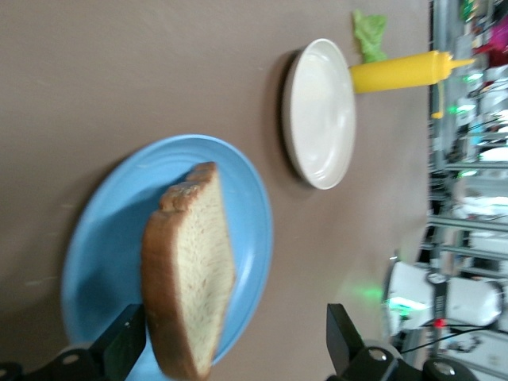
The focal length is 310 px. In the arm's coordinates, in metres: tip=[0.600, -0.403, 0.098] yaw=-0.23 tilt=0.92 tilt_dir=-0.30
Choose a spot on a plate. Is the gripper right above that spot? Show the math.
Plate: pixel (102, 238)
Going straight down, the gripper lands at: (199, 295)
Gap right in the image ≈ -0.021 m
Gap up in the image ≈ 0.029 m
Image right, in the arm's axes = (cos(yaw), sin(yaw)) = (cos(-0.23), sin(-0.23)) = (0.974, -0.228)
Image up, in the arm's axes = (-sin(yaw), cos(yaw)) = (0.228, 0.974)
Move = gap right * image right + gap up * image up = -0.021 * (0.974, -0.228) + 0.029 * (0.228, 0.974) = (-0.014, 0.033) m
Target = tip + move = (0.600, -0.403) + (-0.014, 0.033) = (0.586, -0.370) m
Length of the move = sqrt((-0.014)^2 + 0.033^2) = 0.036 m
Lined up (within 0.02 m)? 0.036 >= 0.02, so no
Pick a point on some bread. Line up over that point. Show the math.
Bread: pixel (191, 278)
Going straight down, the gripper lands at: (199, 295)
Gap right in the image ≈ -0.006 m
Gap up in the image ≈ 0.014 m
Image right, in the arm's axes = (cos(yaw), sin(yaw)) = (cos(-0.23), sin(-0.23)) = (0.974, -0.228)
Image up, in the arm's axes = (-sin(yaw), cos(yaw)) = (0.228, 0.974)
Move = gap right * image right + gap up * image up = -0.006 * (0.974, -0.228) + 0.014 * (0.228, 0.974) = (-0.003, 0.015) m
Target = tip + move = (0.600, -0.403) + (-0.003, 0.015) = (0.597, -0.388) m
Length of the move = sqrt((-0.003)^2 + 0.015^2) = 0.015 m
Lined up before the move (within 0.02 m)? 0.015 < 0.02, so yes
